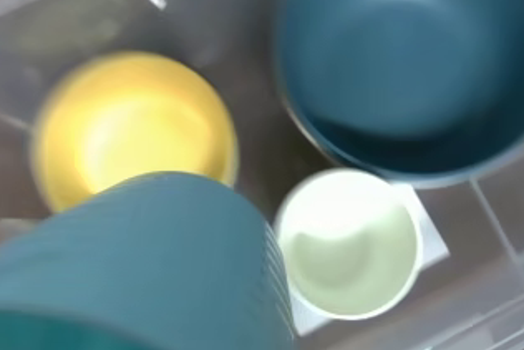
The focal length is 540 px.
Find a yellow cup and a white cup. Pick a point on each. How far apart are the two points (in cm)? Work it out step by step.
Yellow cup: pixel (133, 120), depth ≈ 37.2 cm
White cup: pixel (347, 226), depth ≈ 35.0 cm
Gap in the image plane ≈ 16.3 cm
Depth gap = 37.2 − 35.0 = 2.2 cm
Straight-line distance = √(gap in the image plane² + depth gap²) = √(16.3² + 2.2²) = 16.4 cm
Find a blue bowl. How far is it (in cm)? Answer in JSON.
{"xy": [422, 30], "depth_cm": 36.7}
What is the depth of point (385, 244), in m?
0.319
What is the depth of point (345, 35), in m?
0.368
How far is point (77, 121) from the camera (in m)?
0.350
